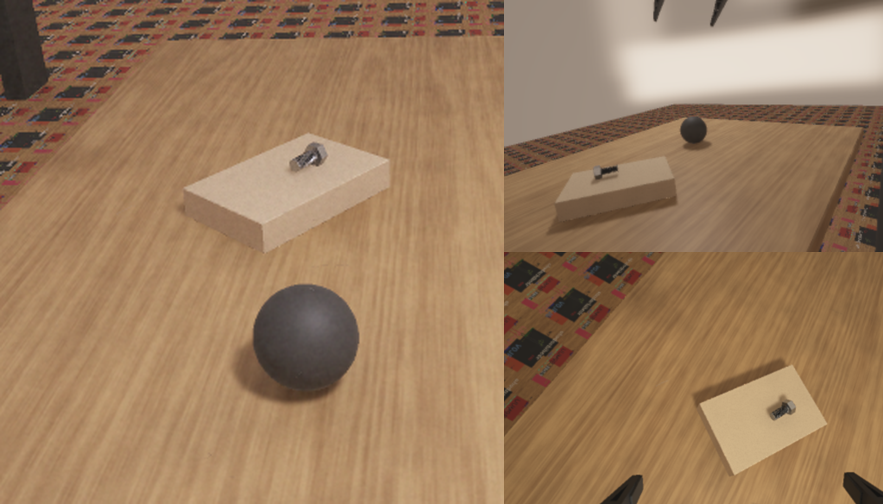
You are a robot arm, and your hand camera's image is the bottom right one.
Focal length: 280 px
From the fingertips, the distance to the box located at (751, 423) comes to twenty-five centimetres.
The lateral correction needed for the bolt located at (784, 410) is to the right.
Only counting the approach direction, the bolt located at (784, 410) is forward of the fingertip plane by twenty-five centimetres.
